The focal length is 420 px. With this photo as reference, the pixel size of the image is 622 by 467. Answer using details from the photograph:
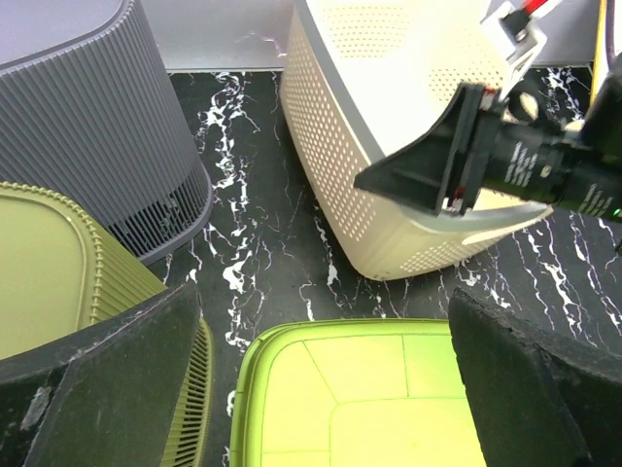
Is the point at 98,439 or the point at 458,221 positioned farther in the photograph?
the point at 458,221

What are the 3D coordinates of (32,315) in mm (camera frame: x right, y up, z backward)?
(-140, -41, -215)

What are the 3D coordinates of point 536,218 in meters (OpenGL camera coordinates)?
(0.210, 0.014, -0.381)

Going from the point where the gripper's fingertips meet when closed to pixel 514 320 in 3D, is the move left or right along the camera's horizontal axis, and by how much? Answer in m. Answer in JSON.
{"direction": "right", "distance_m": 0.049}

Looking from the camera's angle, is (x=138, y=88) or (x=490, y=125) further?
(x=138, y=88)

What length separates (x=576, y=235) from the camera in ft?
2.001

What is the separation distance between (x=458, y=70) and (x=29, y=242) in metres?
0.572

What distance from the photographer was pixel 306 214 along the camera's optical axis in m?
0.586

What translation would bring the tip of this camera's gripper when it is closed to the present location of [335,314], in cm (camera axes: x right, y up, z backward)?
(2.8, -8.2, -38.1)

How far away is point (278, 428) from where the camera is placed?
15.65 inches

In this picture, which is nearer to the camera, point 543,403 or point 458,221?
point 543,403

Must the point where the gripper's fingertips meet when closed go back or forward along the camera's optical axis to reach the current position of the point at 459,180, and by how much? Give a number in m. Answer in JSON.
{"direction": "forward", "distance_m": 0.169}

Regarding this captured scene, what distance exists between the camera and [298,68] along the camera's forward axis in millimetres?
478

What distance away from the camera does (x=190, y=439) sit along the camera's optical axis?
409mm

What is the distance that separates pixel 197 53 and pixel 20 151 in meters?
0.424

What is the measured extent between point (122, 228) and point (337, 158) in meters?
0.239

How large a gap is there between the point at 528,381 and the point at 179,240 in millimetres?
496

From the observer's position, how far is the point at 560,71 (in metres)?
0.757

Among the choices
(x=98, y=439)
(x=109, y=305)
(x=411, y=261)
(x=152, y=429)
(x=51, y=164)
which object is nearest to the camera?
(x=98, y=439)

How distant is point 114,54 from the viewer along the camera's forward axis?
0.305 metres

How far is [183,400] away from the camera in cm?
37.0

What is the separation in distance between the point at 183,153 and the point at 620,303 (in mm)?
612

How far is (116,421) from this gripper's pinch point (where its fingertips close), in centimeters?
7.7

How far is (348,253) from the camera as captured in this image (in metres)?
0.504

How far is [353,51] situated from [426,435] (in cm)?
51.4

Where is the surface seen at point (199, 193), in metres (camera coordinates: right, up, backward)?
(-0.135, 0.049, -0.520)

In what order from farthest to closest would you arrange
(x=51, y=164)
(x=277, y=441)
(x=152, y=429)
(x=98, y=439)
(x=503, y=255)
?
(x=503, y=255), (x=277, y=441), (x=51, y=164), (x=152, y=429), (x=98, y=439)
